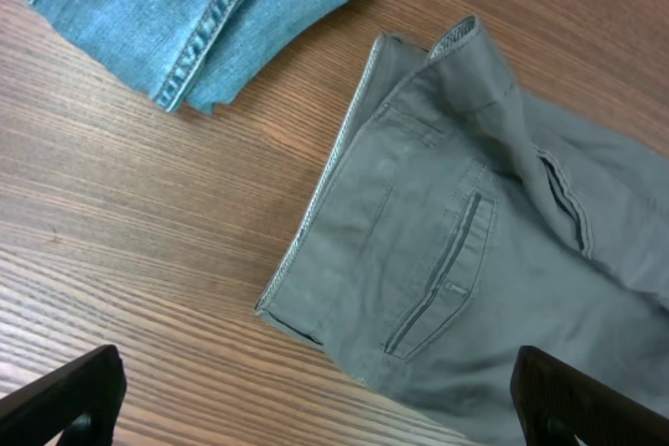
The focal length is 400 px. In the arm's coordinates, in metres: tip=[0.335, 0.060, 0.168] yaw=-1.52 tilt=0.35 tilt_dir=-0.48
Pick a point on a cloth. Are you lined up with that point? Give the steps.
Cloth: at (507, 231)
Going straight down, the gripper lands at: (271, 232)
Gap right in the picture ≈ 0.175 m
Gap up in the picture ≈ -0.002 m
Picture right, in the arm's axes = (cos(yaw), sin(yaw)) = (cos(-1.52), sin(-1.52)) = (0.051, -0.999)
Picture up, in the arm's axes = (-sin(yaw), cos(yaw)) = (0.999, 0.051)
Move = gap right × picture right + gap up × picture up = 0.175 × (0.051, -0.999) + (-0.002) × (0.999, 0.051) = (0.007, -0.175) m
Goal = tip + move = (0.335, 0.060) + (0.007, -0.175) = (0.342, -0.115) m
Length of the move = √(0.007² + (-0.175)²) = 0.175 m
Lined up (within 0.02 m)? 0.175 ≥ 0.02, so no
